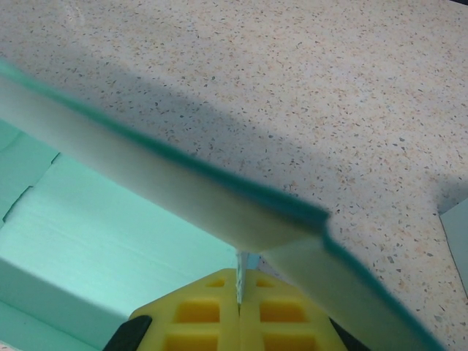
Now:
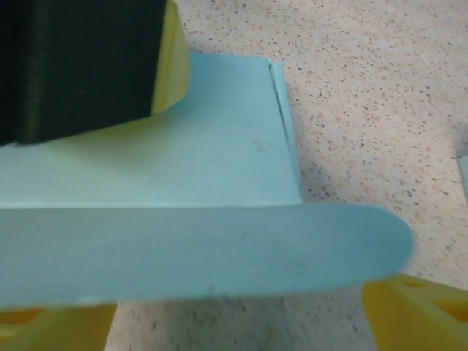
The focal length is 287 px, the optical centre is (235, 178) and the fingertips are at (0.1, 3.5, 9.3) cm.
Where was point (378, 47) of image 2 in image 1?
[348, 103]
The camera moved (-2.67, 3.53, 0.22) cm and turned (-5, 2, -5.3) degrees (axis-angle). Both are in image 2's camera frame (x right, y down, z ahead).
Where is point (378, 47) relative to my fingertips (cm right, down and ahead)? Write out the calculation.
Same point in image 1: (348, 103)
Lens distortion: small
With the camera's turn undone = (348, 103) rotated by (5, -2, 5.3) degrees = (347, 87)
Disparity in y = 87 − 47 = 40 px
Pixels from centre = 87 − 178 = -91 px
Depth = (focal length × move down − pixels from centre × move ahead) ÷ disparity = (287 × 3.53 − (-91) × 0.22) ÷ 40 = (1013.11 − (-20.02)) ÷ 40 = 1033.13 ÷ 40 = 25.8 cm
Right of the camera ≈ 13.0 cm
Down from the camera ≈ -12.0 cm
From the fingertips = (right, down, depth) − fingertips = (13.0, -12.0, 25.8) − (0.1, 3.5, 9.3) = (12.9, -15.5, 16.5) cm
Between the fingers? no
